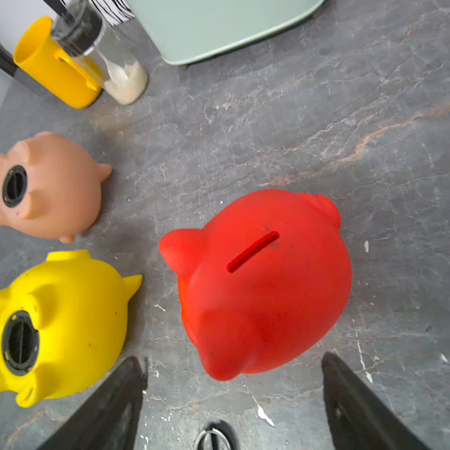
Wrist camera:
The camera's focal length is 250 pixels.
<question>Reading the picture like a line of English text, which of the yellow piggy bank at [57, 316] or the red piggy bank at [262, 269] would you reach last?</question>
<answer>The red piggy bank.</answer>
<question>With +z pointing forward from the camera, does the yellow piggy bank at [57, 316] have the lesser z coordinate compared with the red piggy bank at [262, 269]?</question>
<answer>No.</answer>
<question>If the yellow piggy bank at [57, 316] were moved to the opposite side of the gripper, would it then be to the right of the gripper from the camera's view?</question>
<answer>Yes.</answer>
<question>Considering only the yellow piggy bank at [57, 316] and the red piggy bank at [262, 269], is the red piggy bank at [262, 269] in the foreground or the background?</question>
<answer>The foreground.</answer>
